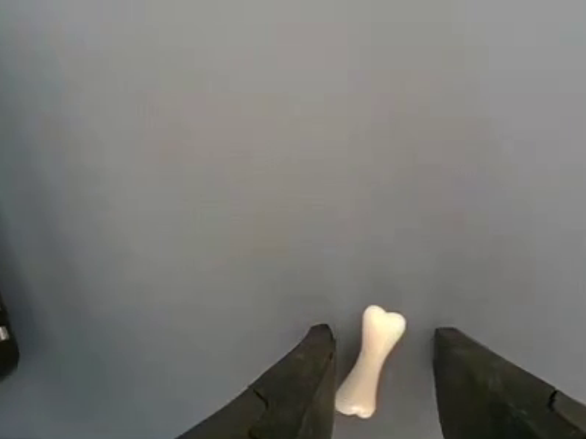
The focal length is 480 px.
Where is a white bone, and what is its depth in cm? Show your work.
Position in the image: (370, 361)
Edge pixels: (350, 416), (387, 312)
Apparent size = sqrt((387 - 350)^2 + (416 - 312)^2) = 110 px
True size: about 2.5 cm
Distance = focal length * true size / apparent size = 480 * 2.5 / 110 = 10.9 cm
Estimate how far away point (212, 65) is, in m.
0.106
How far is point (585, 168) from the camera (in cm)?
10.3
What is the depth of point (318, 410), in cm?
7.7
